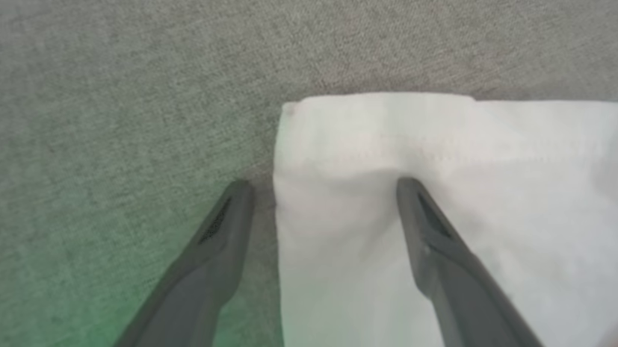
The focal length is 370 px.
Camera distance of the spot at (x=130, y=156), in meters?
Somewhere near 0.108m.
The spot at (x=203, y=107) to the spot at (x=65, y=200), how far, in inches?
It comes to 1.8in.
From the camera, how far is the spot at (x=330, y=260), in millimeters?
About 103mm.
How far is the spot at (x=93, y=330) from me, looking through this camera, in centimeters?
Roughly 10.6cm.
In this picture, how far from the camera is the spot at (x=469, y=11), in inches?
The spot at (x=469, y=11) sits about 4.9in away.
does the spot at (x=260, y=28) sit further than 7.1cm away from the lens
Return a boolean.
True
